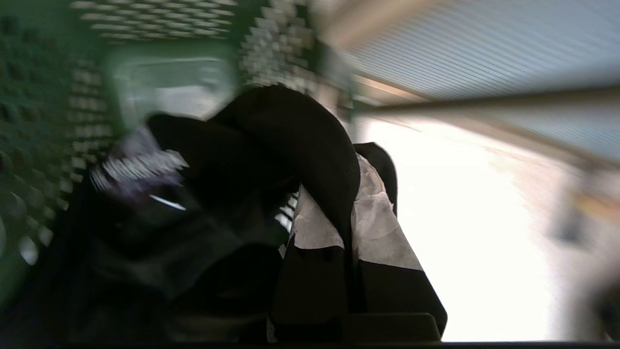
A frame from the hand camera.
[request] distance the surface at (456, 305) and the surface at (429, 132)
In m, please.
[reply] 0.461 meters
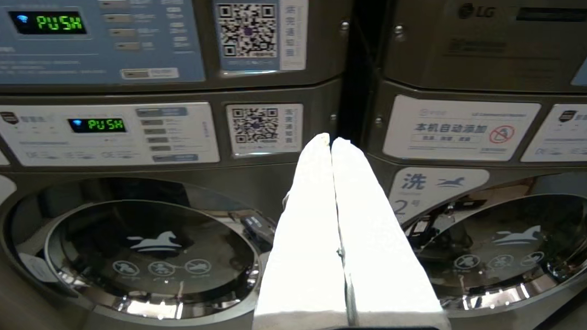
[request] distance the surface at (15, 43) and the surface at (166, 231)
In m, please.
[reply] 0.395 meters
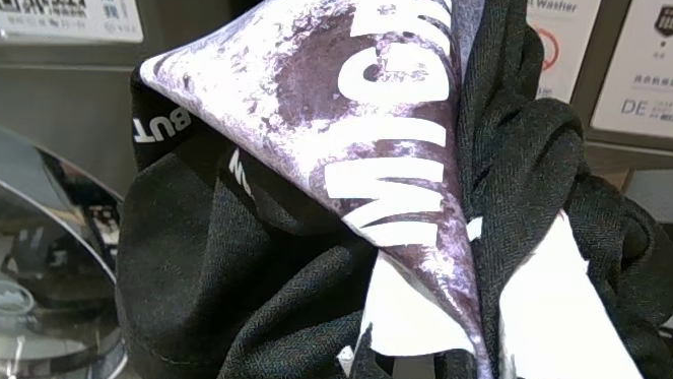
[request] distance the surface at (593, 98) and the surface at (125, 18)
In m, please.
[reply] 0.318 meters
